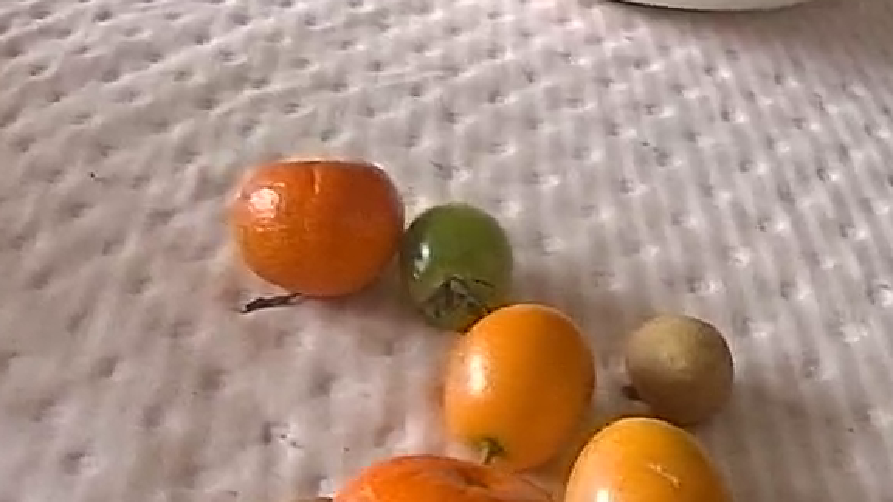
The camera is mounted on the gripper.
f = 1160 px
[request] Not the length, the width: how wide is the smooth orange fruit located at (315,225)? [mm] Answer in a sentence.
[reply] Measured across, the smooth orange fruit located at (315,225) comes to 40mm.
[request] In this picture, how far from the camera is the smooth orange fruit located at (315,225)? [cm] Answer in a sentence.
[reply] The distance between the lens and the smooth orange fruit located at (315,225) is 25.9cm.
